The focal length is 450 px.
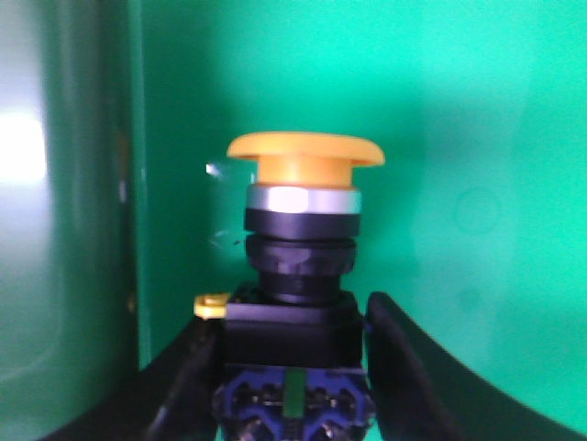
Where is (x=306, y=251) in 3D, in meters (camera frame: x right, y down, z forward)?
(0.002, 0.008, 0.093)

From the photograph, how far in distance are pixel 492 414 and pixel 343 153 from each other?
54 millimetres

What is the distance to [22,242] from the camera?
7.9 cm

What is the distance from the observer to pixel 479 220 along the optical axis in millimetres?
138

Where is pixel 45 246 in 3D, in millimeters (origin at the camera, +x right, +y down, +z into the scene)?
(-45, 6, 81)

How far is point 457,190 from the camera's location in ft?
0.449

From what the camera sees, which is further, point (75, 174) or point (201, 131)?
point (201, 131)

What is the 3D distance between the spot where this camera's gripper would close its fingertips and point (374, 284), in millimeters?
32

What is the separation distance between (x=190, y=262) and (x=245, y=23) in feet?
0.226

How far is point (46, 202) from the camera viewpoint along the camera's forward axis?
0.080 meters

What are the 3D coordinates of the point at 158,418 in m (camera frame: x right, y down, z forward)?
(-0.021, 0.031, 0.067)

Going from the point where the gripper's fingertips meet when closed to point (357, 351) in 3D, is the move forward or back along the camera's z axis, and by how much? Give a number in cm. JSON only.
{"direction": "back", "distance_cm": 1.9}

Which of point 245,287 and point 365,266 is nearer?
point 245,287

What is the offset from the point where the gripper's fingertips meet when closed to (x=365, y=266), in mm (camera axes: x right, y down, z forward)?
(20, -15, 19)

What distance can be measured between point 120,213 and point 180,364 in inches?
1.29

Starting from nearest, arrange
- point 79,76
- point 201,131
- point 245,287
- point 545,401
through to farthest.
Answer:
1. point 79,76
2. point 245,287
3. point 201,131
4. point 545,401

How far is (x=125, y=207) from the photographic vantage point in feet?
0.311

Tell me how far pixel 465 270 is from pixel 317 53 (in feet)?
0.260

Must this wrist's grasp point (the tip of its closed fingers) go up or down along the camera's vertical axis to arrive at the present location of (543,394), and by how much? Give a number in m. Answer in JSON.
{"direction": "down", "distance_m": 0.028}

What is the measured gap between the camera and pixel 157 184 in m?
0.126

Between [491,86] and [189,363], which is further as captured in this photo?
[491,86]

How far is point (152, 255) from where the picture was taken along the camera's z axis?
128 millimetres

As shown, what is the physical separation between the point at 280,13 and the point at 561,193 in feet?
0.330

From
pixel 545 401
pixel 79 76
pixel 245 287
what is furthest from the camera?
pixel 545 401

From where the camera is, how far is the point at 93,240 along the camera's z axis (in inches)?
3.42

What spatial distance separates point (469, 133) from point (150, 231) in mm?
98

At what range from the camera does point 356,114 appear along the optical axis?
0.132m
